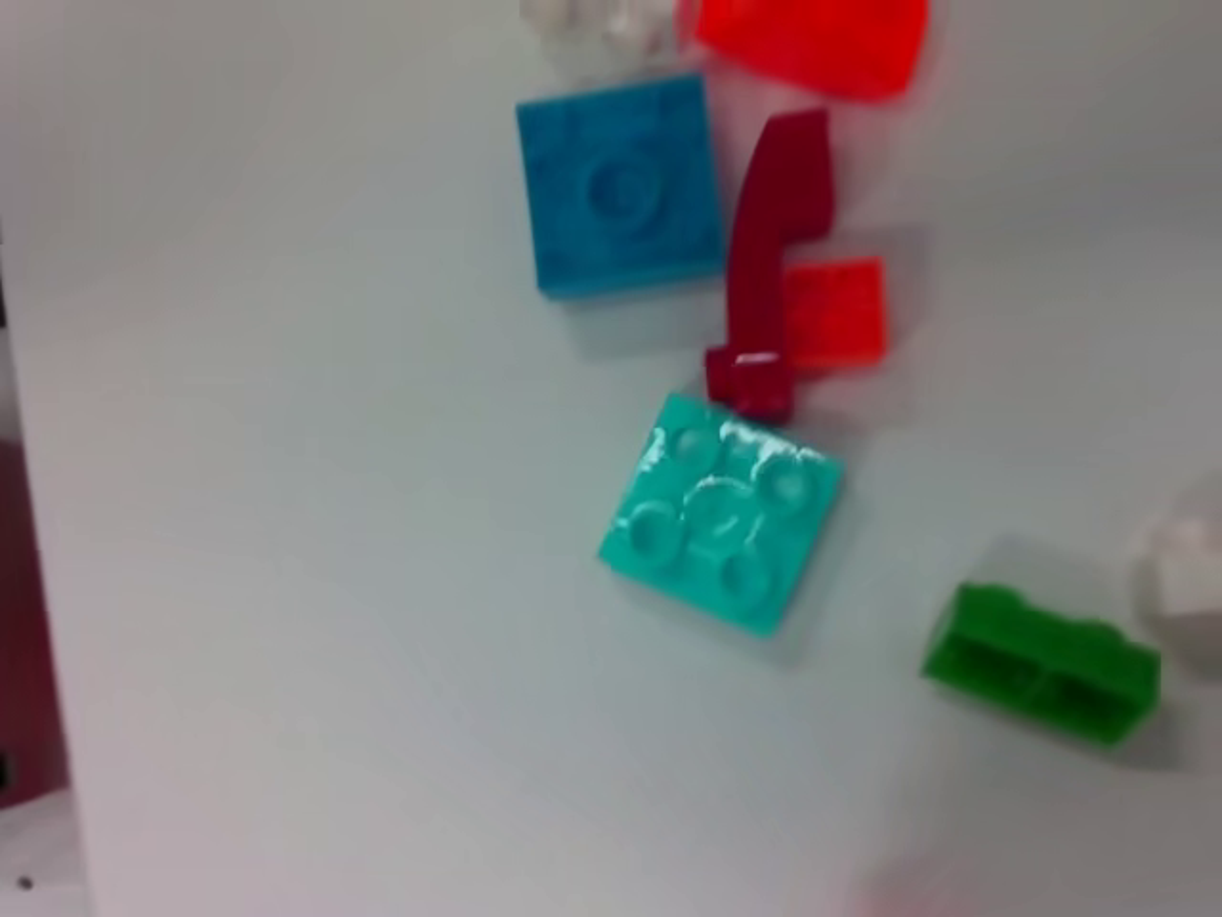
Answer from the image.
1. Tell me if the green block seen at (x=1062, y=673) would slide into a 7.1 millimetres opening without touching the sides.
no
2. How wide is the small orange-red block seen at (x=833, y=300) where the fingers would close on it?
0.6 inches
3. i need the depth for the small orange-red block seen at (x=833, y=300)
7.4 inches
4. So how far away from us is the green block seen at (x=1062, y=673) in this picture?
6.9 inches
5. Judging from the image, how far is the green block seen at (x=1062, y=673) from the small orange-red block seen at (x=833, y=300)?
2.7 inches
